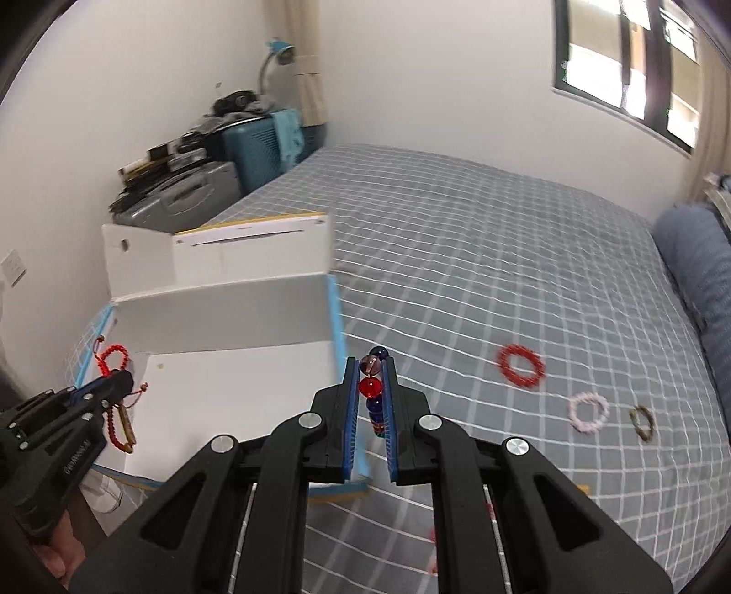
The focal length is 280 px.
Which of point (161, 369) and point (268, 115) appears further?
point (268, 115)

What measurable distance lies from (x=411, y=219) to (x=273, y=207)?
16.34 inches

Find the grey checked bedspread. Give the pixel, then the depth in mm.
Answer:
[457,251], 604 mm

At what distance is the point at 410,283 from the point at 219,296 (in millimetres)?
330

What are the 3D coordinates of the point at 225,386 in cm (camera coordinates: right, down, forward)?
(-20.0, 12.0, 33.2)

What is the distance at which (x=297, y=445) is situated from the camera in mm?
63

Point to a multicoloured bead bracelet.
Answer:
[371,386]

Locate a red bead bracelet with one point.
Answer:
(521,365)

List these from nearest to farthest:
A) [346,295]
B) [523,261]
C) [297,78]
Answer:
[346,295] < [523,261] < [297,78]

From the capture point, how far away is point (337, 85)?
0.99 m

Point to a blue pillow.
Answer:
(699,273)

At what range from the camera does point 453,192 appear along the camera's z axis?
2.752 feet

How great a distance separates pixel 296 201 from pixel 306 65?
2.223ft

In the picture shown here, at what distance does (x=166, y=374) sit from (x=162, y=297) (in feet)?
0.42

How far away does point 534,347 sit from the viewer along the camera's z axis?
1.283ft

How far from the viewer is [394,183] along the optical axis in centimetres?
88.8

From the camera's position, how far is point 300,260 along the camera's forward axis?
53.7cm

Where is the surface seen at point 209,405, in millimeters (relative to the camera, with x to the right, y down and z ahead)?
(-216, 143, 307)

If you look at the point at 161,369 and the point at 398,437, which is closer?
the point at 398,437

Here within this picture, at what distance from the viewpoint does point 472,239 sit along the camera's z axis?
64.8 cm

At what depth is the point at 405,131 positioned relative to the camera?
1030 mm
